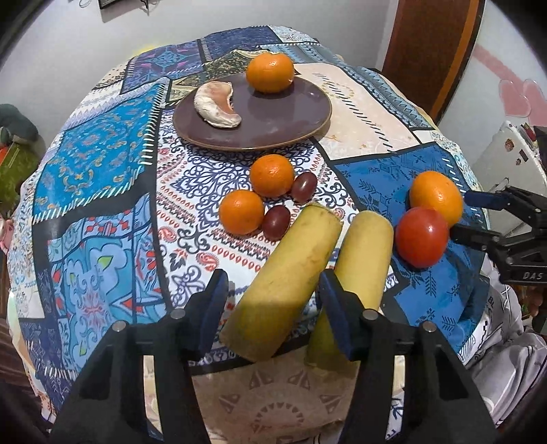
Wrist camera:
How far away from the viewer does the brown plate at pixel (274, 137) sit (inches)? about 8.1 in
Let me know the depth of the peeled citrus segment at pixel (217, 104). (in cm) about 21.1 cm
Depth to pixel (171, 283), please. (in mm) about 132 mm
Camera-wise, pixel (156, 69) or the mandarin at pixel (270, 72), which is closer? the mandarin at pixel (270, 72)
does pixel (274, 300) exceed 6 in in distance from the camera no
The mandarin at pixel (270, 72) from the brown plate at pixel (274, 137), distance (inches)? about 3.9 in
